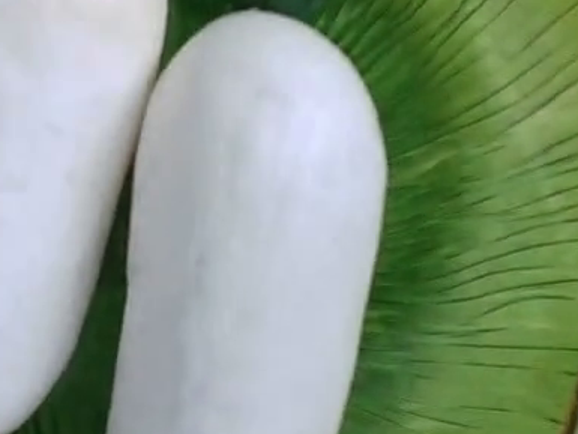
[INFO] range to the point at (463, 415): 31.2 cm
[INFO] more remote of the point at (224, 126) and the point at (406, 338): The point at (406, 338)
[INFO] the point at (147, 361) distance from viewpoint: 27.8 cm
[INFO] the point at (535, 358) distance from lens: 30.5 cm
